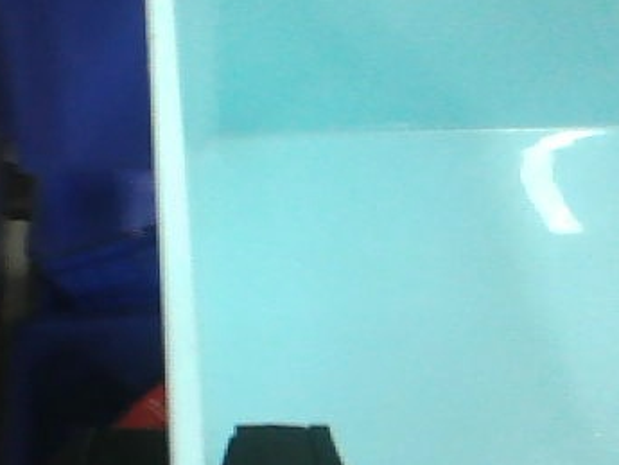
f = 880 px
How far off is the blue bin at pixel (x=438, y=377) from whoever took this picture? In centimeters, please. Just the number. 22.4
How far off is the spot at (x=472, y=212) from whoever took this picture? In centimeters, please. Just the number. 24.1
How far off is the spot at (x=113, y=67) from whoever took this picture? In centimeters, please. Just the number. 50.5
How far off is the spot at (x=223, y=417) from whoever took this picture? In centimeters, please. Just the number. 21.4
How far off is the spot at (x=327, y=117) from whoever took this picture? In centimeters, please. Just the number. 24.5
